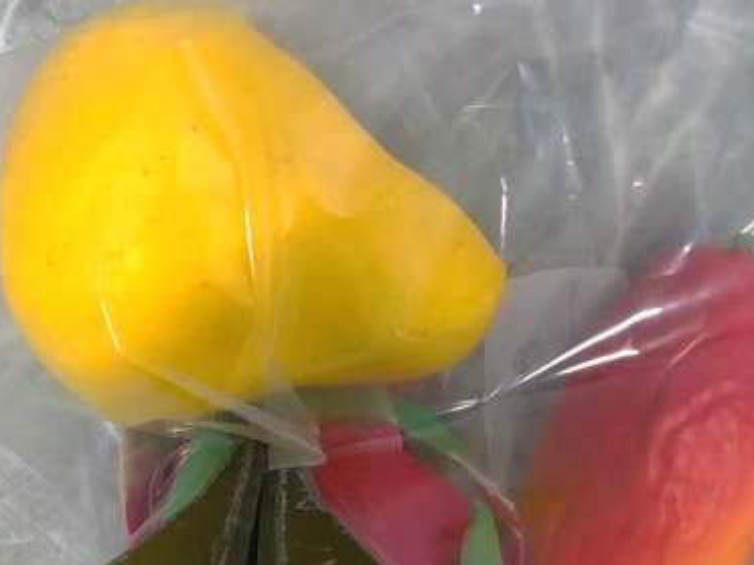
Quick check: width of the yellow fruit at (213, 244)? 7.5 cm
Is it the yellow fruit at (213, 244) or the bag at (483, 158) that's farther from the camera? the bag
